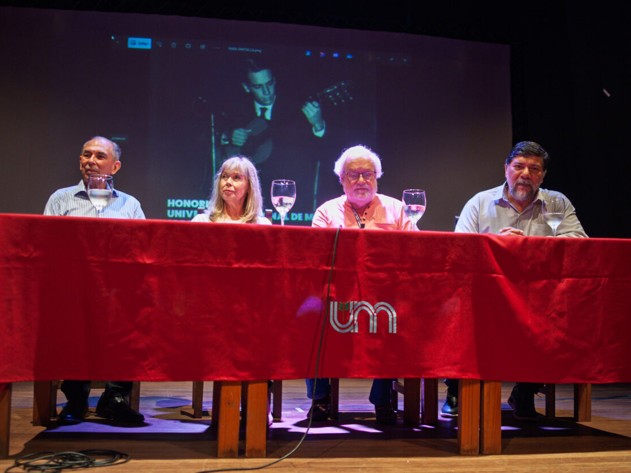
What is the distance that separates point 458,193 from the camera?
496cm

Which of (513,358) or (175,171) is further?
(175,171)

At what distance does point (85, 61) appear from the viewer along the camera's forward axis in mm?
4460

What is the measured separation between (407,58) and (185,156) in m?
2.28

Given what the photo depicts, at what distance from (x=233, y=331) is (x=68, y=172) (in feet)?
11.4

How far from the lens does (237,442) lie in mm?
1596

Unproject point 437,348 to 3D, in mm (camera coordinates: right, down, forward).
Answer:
(400, 366, 1682)

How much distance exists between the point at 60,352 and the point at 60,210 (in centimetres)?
133

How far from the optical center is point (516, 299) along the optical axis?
67.8 inches

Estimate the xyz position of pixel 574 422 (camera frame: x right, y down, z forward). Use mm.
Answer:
(1196, 860, 2371)

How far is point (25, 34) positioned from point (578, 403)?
490 centimetres

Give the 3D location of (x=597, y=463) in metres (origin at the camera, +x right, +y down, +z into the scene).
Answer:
(0.92, 0.74, 1.67)

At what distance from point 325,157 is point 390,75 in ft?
3.41

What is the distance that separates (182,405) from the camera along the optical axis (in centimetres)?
267

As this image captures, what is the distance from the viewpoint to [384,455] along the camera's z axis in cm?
170

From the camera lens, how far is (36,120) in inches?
174

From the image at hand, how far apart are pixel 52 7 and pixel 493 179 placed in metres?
4.36

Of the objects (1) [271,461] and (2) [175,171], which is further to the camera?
(2) [175,171]

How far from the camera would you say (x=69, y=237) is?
1.54 metres

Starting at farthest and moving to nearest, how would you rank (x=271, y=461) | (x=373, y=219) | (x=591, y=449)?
(x=373, y=219)
(x=591, y=449)
(x=271, y=461)

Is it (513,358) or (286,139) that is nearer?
(513,358)

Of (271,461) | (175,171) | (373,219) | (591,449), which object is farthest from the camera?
(175,171)

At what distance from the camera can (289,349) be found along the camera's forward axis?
1.61 m
